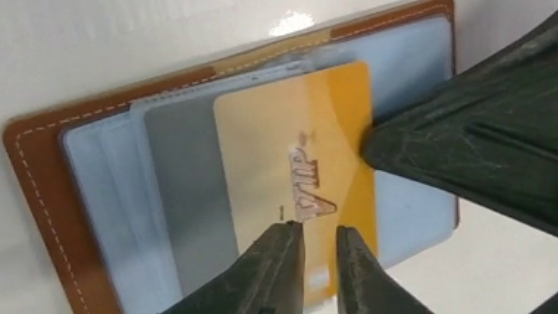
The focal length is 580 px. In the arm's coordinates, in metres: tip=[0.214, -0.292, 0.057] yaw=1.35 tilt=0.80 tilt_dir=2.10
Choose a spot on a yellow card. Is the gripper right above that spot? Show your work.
Yellow card: at (291, 134)
Going straight down, the gripper lands at: (229, 173)
Error right in the image ≈ 0.023 m
Error up in the image ≈ 0.008 m
Image right, in the arm's axes = (cos(yaw), sin(yaw)) = (cos(1.35), sin(1.35)) = (0.219, 0.976)
Image up, in the arm's axes = (-sin(yaw), cos(yaw)) = (-0.976, 0.219)
Move = error right × image right + error up × image up = 0.023 × (0.219, 0.976) + 0.008 × (-0.976, 0.219) = (-0.003, 0.024) m
Goal = tip + move = (0.214, -0.292) + (-0.003, 0.024) = (0.211, -0.268) m
Length of the move = √((-0.003)² + 0.024²) = 0.024 m
Lined up (within 0.02 m)? 0.024 ≥ 0.02, so no
